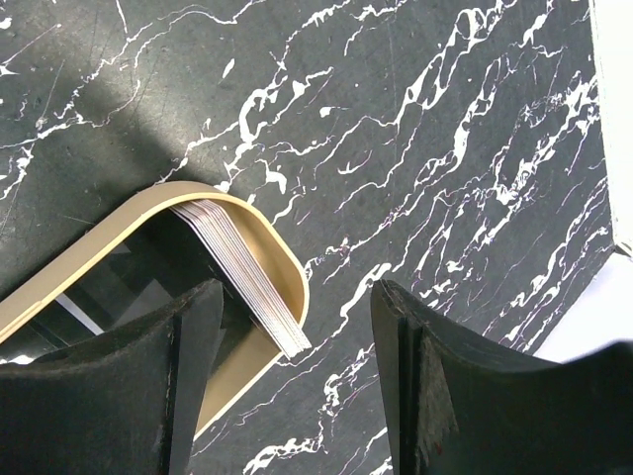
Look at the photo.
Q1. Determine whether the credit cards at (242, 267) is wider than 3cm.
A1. no

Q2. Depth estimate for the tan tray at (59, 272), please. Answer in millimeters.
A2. 148

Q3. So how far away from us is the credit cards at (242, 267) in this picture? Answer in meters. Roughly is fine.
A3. 0.16

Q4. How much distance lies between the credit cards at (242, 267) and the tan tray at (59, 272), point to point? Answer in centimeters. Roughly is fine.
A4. 7

